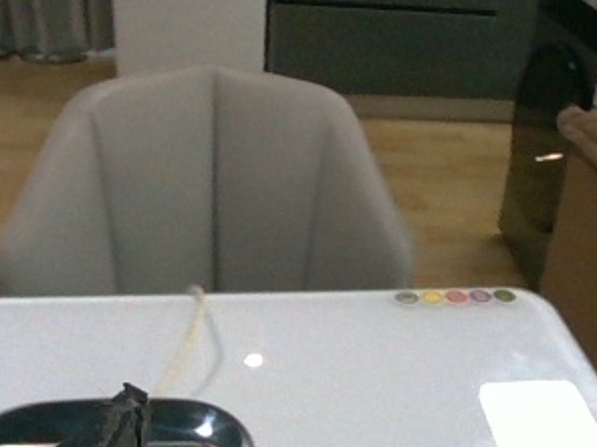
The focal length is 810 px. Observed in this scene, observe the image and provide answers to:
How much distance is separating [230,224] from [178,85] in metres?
0.186

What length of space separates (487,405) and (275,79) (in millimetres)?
519

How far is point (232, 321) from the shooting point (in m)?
0.820

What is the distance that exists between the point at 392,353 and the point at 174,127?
0.416 meters

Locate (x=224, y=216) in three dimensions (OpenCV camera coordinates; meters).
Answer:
(-0.092, -0.009, 1.041)

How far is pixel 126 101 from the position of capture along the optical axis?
995mm

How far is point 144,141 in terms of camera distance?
3.285 feet

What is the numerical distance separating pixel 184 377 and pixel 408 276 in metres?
0.325

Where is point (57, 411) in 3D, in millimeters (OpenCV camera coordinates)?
(-122, 97, 424)

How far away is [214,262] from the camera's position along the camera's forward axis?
1059 millimetres

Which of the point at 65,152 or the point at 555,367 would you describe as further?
the point at 65,152

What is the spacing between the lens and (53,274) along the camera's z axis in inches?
36.65

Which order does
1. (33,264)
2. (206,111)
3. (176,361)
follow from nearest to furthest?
(176,361), (33,264), (206,111)

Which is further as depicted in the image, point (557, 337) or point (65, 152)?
point (65, 152)

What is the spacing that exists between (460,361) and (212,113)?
45.7cm

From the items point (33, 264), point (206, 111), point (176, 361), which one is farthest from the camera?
point (206, 111)

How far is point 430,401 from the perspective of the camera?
721 millimetres

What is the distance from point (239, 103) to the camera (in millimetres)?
1022

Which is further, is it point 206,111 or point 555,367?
point 206,111

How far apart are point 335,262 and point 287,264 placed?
0.069 metres

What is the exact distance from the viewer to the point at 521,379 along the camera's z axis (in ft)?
2.459

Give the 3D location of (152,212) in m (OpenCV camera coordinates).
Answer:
(-0.179, -0.014, 1.018)

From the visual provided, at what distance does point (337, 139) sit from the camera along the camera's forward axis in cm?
100.9
